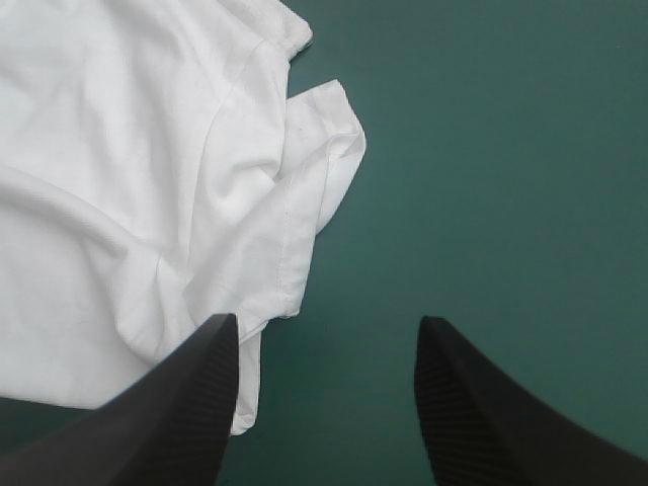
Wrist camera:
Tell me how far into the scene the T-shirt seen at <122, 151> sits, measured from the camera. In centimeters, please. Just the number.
29.2
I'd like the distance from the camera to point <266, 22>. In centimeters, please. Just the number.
32.0
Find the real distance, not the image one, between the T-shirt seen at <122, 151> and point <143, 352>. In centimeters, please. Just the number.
11.7
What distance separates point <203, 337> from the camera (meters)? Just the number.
0.103
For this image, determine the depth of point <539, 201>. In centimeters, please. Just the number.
33.7
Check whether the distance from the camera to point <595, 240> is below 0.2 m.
no
